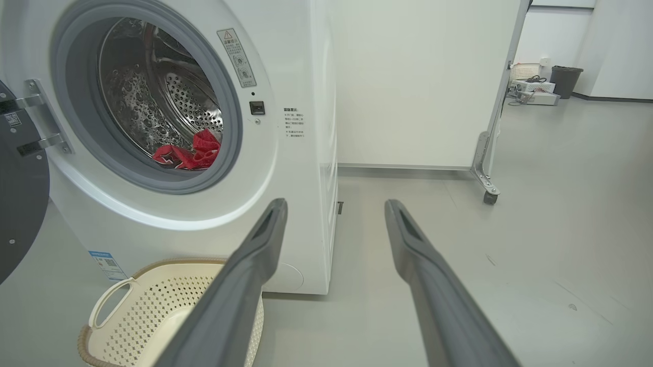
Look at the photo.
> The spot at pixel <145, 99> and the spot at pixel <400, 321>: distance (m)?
Around 0.807 m.
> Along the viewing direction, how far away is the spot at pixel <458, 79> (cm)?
It's about 82.8 cm away.
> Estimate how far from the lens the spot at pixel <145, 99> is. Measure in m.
0.638 m from the camera.
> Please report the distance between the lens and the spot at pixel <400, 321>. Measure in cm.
About 51.3 cm from the camera.
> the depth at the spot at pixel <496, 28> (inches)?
Roughly 29.2 in from the viewpoint.
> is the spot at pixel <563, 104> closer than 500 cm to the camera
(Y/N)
Y
